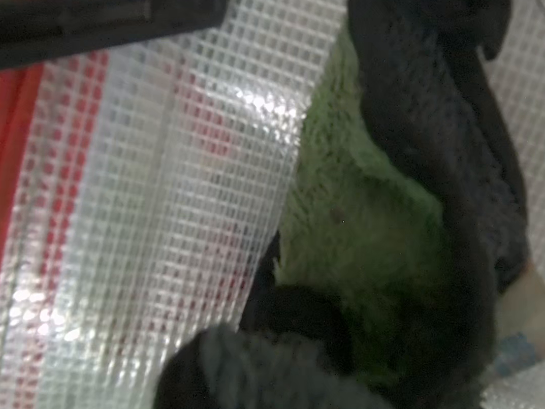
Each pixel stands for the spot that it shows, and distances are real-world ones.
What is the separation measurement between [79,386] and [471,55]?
0.439ft

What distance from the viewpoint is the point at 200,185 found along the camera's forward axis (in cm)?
9.4

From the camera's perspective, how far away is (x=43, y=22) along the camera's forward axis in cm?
7.3

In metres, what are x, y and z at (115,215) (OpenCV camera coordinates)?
(-0.040, 0.002, 0.098)

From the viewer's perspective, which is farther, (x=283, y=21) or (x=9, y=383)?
(x=9, y=383)

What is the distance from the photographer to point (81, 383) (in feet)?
0.359

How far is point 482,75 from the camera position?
70mm

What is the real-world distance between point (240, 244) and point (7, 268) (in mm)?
62

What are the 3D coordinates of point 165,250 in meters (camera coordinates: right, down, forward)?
(-0.028, 0.012, 0.099)

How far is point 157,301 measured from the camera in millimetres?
102

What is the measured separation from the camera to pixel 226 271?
3.90 inches

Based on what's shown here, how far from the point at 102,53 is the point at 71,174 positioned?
30mm

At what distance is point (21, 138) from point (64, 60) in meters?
0.022

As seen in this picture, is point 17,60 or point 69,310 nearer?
point 17,60

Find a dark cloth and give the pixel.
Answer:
[427,140]

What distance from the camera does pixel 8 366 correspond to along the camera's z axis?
0.111 metres

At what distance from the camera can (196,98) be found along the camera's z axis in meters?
0.090
